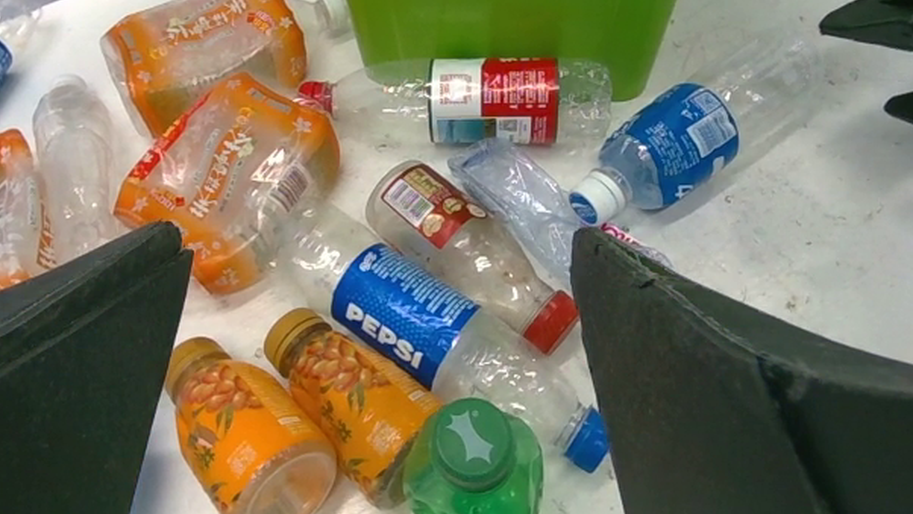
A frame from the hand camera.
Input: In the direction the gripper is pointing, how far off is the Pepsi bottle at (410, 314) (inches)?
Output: 3.4 inches
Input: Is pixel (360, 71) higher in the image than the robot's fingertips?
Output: yes
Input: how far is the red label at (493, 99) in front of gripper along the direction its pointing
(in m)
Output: 0.244 meters
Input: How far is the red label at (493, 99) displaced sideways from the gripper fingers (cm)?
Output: right by 7.0 centimeters
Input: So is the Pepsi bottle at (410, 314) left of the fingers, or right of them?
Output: right
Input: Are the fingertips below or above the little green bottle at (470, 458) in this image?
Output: above
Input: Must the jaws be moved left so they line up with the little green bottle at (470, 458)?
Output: no
